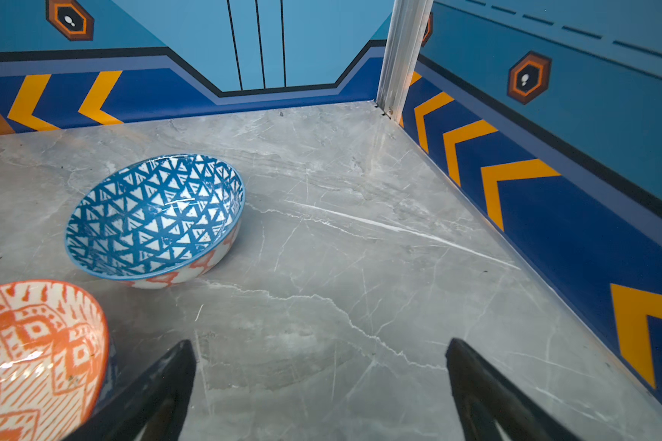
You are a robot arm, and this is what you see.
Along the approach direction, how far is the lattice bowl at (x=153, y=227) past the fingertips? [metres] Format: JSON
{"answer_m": 0.131}
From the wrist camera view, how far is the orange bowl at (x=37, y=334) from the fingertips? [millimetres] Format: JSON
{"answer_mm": 181}
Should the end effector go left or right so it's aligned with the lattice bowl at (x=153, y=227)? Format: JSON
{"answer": "left"}
